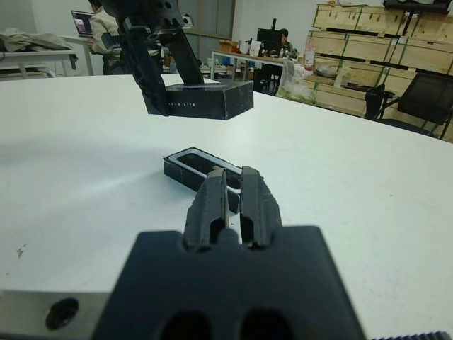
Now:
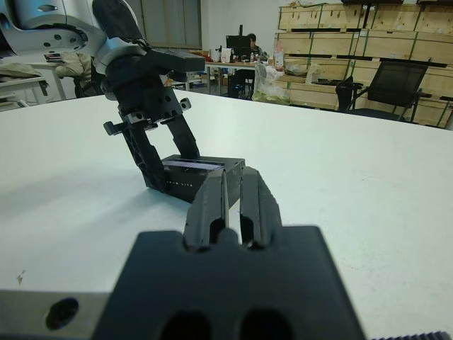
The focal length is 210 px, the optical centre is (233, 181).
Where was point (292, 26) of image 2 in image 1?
[328, 25]
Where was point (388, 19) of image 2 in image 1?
[430, 29]
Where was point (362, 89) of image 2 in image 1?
[392, 99]
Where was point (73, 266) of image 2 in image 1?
[76, 246]
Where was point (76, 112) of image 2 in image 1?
[100, 89]
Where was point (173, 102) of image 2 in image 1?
moved
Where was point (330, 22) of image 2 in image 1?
[369, 25]
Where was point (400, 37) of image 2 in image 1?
[441, 50]
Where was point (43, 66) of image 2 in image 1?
[75, 41]
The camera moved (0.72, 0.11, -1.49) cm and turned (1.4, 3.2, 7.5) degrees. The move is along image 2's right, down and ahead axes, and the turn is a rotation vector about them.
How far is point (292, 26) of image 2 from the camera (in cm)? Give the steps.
Match in image 1: (328, 25)
Lens distortion: small
With the camera's turn undone = (328, 25) rotated by (-1.4, -3.2, -7.5) degrees = (293, 26)
Parallax in x = 293 - 292 = 1 px, too small to triangulate
Depth ~ 273.7 cm
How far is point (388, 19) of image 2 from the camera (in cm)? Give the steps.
Match in image 1: (430, 29)
Lens distortion: too large to triangulate
Depth ~ 214.7 cm
